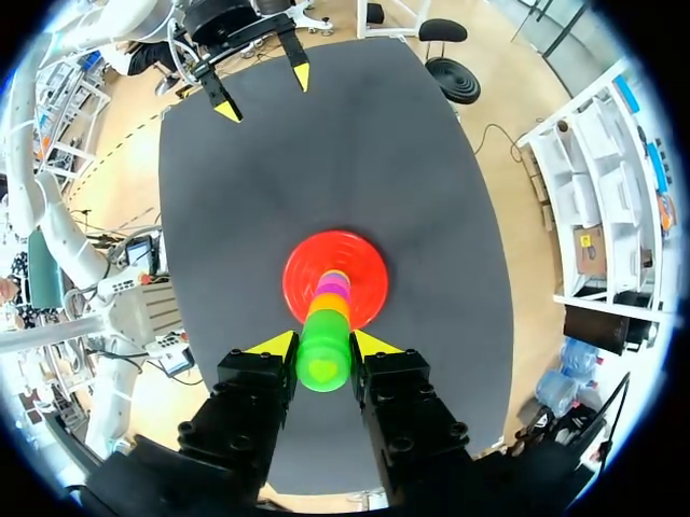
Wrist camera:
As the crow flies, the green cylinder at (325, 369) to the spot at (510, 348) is 48.3 cm.
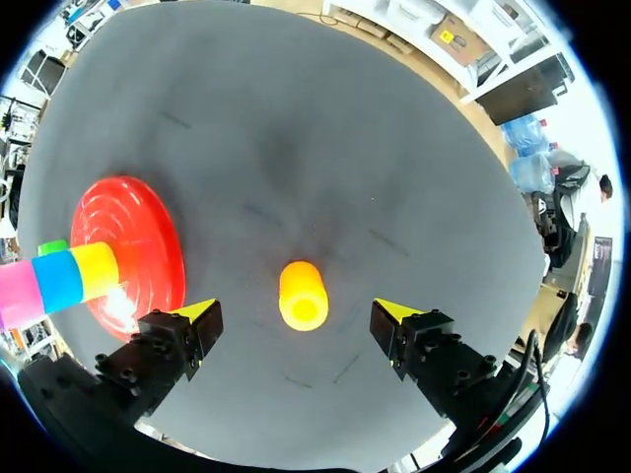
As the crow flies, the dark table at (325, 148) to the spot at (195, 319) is 14.5 cm.
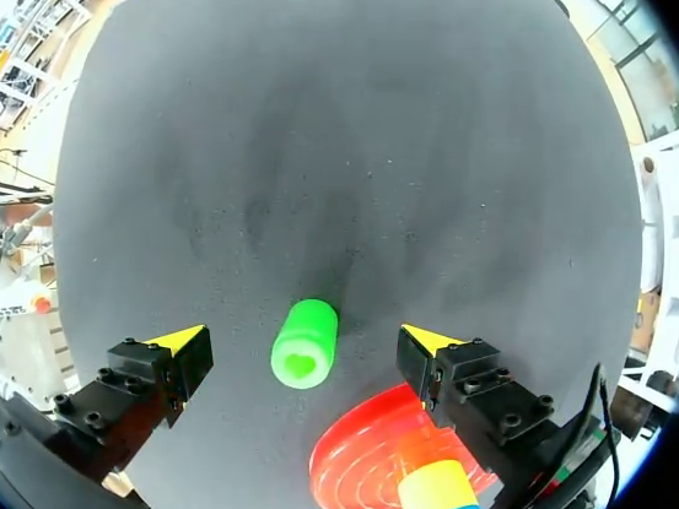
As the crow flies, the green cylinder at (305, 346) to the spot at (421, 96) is 14.9 cm.
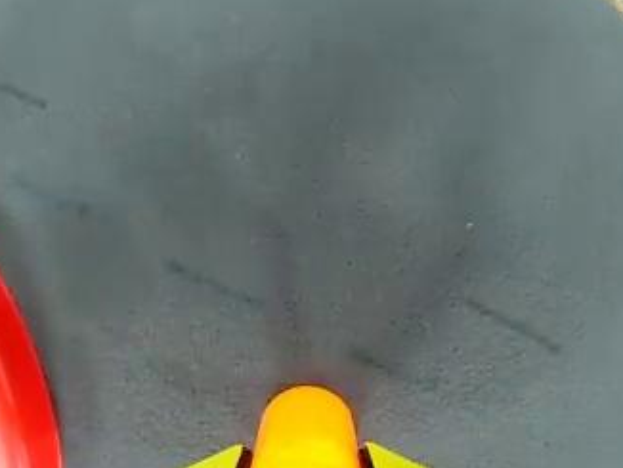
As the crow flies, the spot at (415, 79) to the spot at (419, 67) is 0.5 cm.
